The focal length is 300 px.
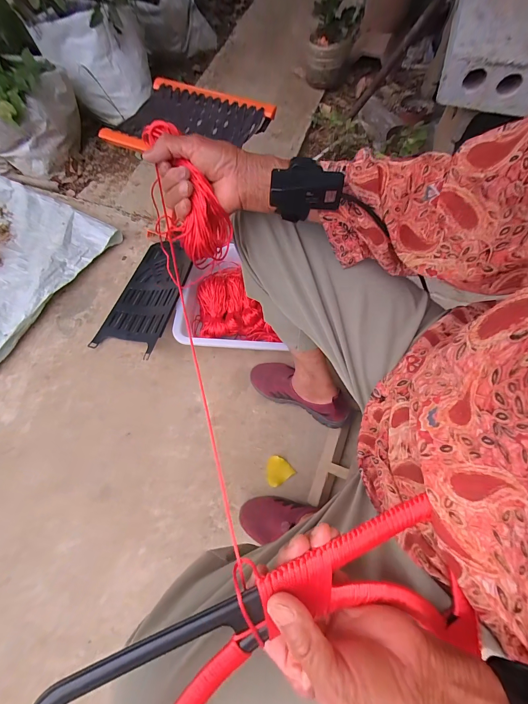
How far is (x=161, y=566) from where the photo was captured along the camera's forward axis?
24.16 inches

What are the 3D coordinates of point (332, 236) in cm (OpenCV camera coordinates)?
(8.0, -13.7, 35.4)

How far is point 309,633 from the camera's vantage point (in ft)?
0.644

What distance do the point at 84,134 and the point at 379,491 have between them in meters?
1.716

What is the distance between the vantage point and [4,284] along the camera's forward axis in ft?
2.823

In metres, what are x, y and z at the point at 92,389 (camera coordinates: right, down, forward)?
(-0.440, 0.094, 0.752)

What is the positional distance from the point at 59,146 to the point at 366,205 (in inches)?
49.87

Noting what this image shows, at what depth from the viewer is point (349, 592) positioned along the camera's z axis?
0.769ft

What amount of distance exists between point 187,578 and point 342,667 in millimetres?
183

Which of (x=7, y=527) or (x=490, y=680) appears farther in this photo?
(x=7, y=527)

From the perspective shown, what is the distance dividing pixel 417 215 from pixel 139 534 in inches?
29.57

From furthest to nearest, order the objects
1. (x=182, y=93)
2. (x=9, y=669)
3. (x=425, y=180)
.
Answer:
(x=182, y=93)
(x=9, y=669)
(x=425, y=180)

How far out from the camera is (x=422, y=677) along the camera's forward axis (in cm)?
20.3

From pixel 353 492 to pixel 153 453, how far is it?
1.576 feet

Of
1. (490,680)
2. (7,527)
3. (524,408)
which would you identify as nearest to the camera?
(524,408)

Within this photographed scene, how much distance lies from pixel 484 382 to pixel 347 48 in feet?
4.616

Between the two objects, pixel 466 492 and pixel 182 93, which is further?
pixel 182 93

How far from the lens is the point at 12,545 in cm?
62.4

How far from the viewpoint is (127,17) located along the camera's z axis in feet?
3.323

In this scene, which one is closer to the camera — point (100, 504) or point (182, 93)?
point (100, 504)

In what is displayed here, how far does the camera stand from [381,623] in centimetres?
22.4

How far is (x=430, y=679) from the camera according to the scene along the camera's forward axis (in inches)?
8.07

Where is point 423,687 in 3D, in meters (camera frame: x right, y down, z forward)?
(0.099, 0.209, 0.199)
